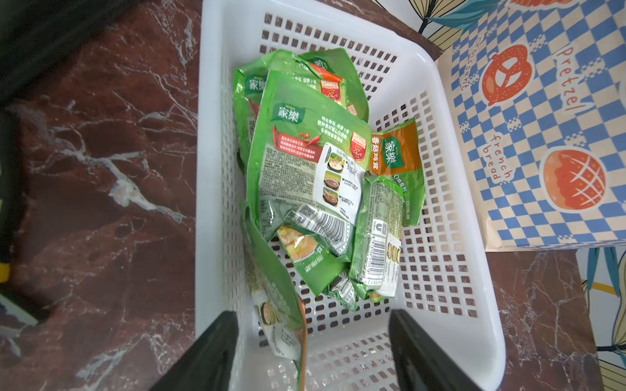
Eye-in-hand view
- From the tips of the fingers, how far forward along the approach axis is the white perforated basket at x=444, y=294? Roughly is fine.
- Around 11 cm.
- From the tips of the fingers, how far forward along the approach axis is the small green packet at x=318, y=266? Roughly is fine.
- Around 10 cm.
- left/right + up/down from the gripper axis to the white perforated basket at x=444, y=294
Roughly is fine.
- 15 cm to the right, 12 cm down.
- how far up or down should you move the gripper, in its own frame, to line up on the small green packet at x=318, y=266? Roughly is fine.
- 7 cm down.
